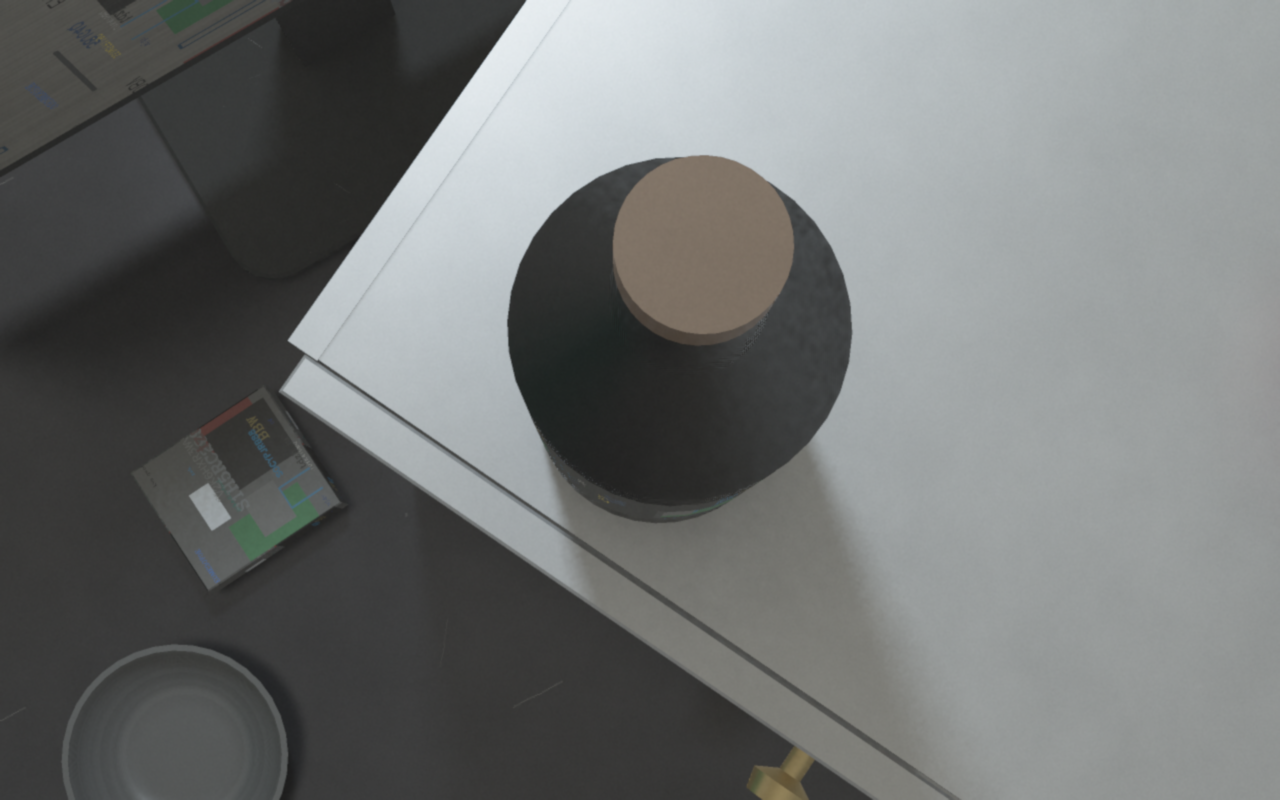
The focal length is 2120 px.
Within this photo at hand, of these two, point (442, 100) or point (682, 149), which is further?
point (442, 100)

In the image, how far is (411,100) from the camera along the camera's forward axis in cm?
110.3

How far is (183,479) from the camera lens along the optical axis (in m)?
1.07

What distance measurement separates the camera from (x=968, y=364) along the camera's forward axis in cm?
65.3

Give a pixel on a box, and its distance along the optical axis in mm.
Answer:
(239, 488), 1067 mm

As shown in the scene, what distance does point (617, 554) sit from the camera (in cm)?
64.7

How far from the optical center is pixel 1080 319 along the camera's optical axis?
2.149 ft

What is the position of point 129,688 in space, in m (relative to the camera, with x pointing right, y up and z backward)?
(-0.258, -0.146, -1.071)

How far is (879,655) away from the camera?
25.40 inches

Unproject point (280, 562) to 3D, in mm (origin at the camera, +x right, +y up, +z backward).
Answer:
(-185, -84, -1092)

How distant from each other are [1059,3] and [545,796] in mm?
562

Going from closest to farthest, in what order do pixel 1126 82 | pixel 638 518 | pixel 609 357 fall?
pixel 609 357
pixel 638 518
pixel 1126 82

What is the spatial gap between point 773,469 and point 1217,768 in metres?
0.25

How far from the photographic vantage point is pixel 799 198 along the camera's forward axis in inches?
25.86

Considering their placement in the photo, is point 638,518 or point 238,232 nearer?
point 638,518

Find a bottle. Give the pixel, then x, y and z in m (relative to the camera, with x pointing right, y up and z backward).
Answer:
[677, 335], at (0.006, 0.011, -0.357)

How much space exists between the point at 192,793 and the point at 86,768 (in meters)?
0.05

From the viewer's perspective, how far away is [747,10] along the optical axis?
66.2 centimetres

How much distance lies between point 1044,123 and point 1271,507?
13.8 centimetres
